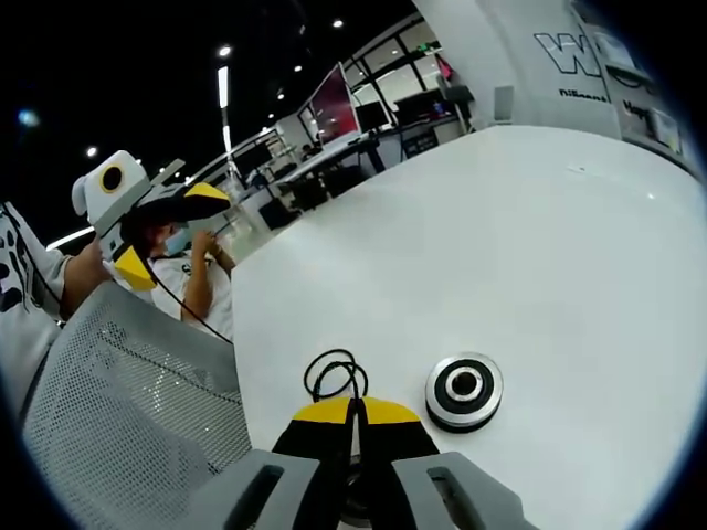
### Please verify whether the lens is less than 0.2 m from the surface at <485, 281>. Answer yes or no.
yes

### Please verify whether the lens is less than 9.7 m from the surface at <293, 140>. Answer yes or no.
yes

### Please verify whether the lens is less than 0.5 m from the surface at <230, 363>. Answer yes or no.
yes

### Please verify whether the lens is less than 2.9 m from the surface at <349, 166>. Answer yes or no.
yes

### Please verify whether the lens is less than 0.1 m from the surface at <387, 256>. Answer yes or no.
no

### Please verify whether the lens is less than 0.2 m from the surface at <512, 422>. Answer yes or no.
yes

